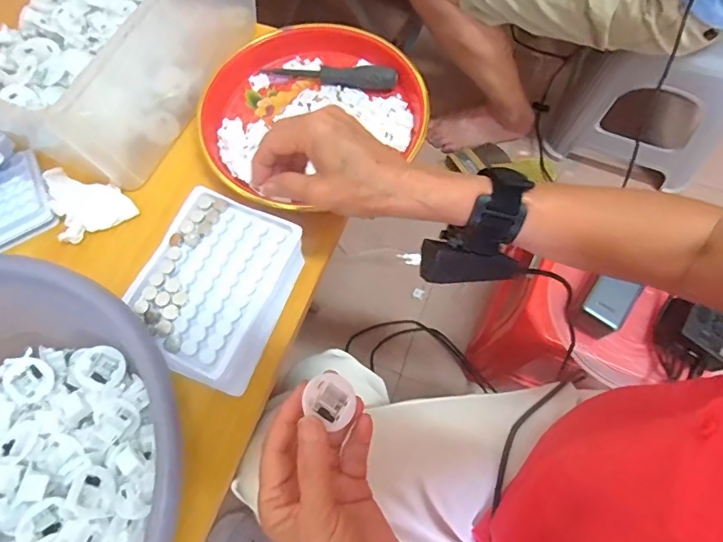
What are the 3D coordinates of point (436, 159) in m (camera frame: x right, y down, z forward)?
(0.168, -0.249, 1.066)

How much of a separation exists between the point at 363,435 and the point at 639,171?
3.234 ft

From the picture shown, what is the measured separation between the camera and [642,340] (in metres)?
0.628

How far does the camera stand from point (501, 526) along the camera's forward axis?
1.186 feet

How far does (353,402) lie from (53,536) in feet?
0.714

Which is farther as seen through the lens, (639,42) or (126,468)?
(639,42)

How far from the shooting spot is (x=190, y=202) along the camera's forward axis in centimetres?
38.1

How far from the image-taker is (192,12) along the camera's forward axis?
0.512 metres

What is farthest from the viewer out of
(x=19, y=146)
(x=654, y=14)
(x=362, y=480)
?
(x=654, y=14)

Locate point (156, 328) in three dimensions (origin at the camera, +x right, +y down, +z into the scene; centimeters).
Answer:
(-14.9, 4.2, 34.8)

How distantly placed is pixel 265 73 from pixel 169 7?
12.3 centimetres

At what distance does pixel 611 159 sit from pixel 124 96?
92.7 centimetres

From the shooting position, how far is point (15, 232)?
0.433 metres

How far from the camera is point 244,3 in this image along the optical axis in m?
0.514

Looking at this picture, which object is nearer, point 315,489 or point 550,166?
point 315,489

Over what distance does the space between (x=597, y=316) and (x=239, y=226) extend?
1.500 ft

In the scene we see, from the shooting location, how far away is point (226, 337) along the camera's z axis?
0.346 metres

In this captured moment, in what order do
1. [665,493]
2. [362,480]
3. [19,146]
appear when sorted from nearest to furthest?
[665,493] < [362,480] < [19,146]

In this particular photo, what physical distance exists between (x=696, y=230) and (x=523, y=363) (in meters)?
0.494

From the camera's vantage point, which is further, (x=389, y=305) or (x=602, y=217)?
(x=389, y=305)

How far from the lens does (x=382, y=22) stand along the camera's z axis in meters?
1.131

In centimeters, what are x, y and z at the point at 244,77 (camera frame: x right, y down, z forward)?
(-12.5, -20.6, 50.9)

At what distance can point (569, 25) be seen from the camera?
0.720 m
